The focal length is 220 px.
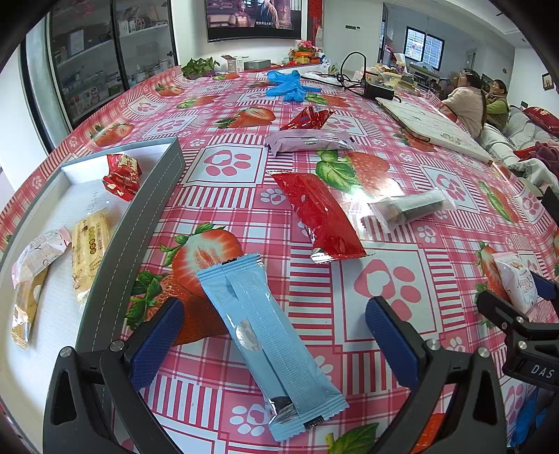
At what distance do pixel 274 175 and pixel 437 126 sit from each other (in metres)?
0.387

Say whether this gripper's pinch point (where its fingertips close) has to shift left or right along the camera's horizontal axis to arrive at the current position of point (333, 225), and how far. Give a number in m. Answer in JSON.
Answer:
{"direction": "right", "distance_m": 0.035}

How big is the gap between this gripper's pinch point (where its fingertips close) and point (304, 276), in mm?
23

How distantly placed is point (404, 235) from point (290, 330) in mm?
111

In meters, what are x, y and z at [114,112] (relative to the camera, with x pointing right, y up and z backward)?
(-0.304, 0.239, -0.269)

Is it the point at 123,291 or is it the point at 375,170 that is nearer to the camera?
the point at 123,291

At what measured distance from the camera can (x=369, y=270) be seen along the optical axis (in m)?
0.124

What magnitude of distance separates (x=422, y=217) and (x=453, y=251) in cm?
4.0

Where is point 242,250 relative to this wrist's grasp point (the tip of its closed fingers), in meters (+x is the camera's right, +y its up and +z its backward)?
(-0.020, 0.027, -0.003)

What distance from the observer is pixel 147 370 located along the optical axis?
0.060 meters

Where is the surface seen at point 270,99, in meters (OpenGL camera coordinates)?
(-0.007, 0.242, -0.317)

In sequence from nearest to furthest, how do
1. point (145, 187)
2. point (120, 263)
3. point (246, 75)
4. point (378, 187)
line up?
1. point (120, 263)
2. point (145, 187)
3. point (378, 187)
4. point (246, 75)

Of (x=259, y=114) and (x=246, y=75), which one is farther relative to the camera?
(x=246, y=75)

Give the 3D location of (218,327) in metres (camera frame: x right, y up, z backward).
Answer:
(-0.029, -0.047, -0.104)

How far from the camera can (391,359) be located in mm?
71

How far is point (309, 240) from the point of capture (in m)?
0.138

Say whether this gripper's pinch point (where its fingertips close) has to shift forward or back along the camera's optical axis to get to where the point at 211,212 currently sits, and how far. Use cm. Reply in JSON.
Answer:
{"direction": "forward", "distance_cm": 2.2}

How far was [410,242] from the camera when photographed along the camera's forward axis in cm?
13.6

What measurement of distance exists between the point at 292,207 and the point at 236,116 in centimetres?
20.2

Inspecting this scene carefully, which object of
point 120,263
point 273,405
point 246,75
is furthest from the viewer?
point 246,75

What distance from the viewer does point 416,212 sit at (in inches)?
5.49

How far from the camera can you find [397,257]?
12.8 centimetres

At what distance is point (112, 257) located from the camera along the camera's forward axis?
0.093m

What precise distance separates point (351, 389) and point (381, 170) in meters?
0.190

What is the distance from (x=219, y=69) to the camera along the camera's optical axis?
5.258 feet

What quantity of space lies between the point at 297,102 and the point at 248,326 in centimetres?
35.5

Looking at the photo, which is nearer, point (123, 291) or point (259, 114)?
point (123, 291)
